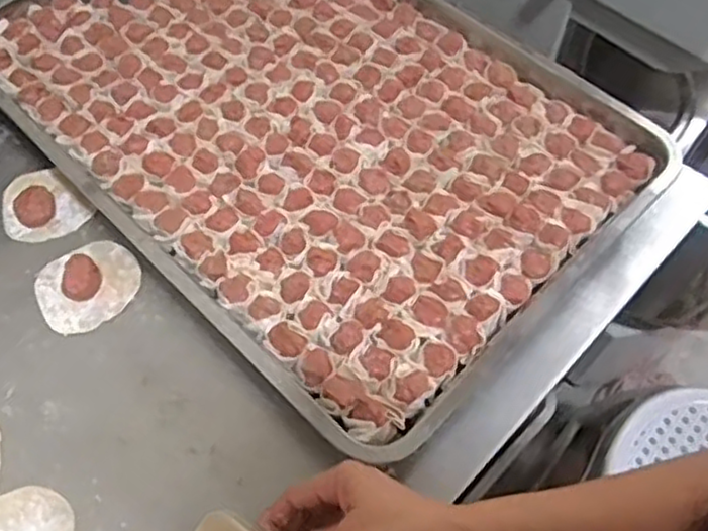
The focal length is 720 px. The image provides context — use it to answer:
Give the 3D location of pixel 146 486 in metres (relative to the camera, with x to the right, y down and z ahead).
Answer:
(-0.148, 0.158, 0.511)

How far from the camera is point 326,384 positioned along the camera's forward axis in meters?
0.52

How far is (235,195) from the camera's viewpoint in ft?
1.97

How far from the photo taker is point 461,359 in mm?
541

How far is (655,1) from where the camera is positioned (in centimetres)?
79.3

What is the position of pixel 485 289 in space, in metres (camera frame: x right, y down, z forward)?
(0.101, 0.018, 0.565)

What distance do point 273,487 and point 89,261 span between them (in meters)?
0.24

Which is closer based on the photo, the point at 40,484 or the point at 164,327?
the point at 40,484

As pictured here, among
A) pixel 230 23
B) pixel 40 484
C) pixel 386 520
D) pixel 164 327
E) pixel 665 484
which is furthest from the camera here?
pixel 230 23

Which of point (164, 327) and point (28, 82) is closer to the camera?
point (164, 327)

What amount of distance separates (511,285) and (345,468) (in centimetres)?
20.4

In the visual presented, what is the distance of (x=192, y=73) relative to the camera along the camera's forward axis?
0.67m

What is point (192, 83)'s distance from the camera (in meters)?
0.66

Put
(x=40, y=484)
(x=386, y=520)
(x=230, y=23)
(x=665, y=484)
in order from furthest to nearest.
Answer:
(x=230, y=23) → (x=40, y=484) → (x=386, y=520) → (x=665, y=484)

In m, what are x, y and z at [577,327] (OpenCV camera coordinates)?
(0.178, 0.050, 0.591)

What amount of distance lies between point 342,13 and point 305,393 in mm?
401

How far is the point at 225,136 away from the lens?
24.87 inches

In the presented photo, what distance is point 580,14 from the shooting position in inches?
34.46

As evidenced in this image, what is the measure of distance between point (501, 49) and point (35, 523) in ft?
1.83

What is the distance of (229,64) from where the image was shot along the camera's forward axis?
0.67 m

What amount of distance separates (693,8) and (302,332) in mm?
558

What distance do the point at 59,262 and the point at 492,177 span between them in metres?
0.37

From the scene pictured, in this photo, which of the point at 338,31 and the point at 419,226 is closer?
the point at 419,226
